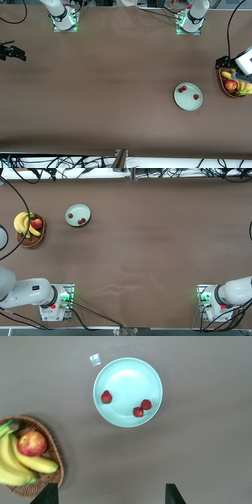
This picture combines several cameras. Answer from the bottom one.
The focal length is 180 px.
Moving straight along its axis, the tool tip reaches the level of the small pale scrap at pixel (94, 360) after 37.5 centimetres.
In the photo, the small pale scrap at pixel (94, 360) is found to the left of the gripper.
